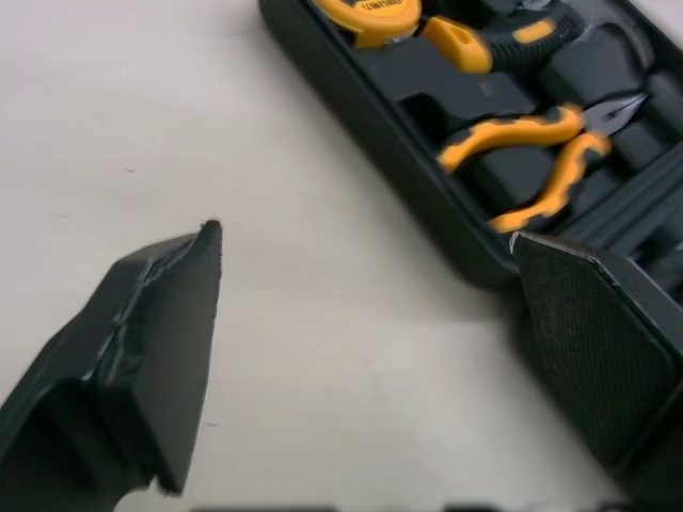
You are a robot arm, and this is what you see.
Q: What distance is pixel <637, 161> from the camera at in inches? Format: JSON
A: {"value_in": 7.1}
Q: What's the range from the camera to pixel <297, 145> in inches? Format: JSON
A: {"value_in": 5.9}
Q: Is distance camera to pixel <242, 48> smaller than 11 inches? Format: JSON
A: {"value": true}
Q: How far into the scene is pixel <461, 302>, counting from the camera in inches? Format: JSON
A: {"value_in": 5.5}
